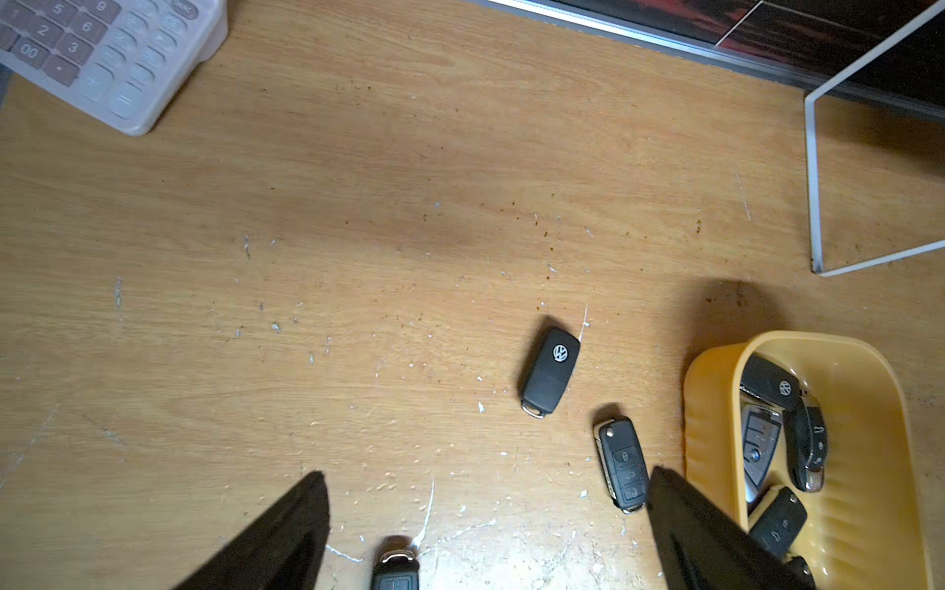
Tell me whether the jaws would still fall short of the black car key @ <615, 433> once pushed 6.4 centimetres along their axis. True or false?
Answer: true
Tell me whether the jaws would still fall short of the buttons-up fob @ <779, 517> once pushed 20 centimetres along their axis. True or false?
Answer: false
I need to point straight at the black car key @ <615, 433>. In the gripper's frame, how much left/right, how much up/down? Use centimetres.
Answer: right 10.6 centimetres / down 12.4 centimetres
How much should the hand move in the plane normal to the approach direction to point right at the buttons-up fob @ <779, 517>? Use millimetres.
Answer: right 253 millimetres / down 197 millimetres
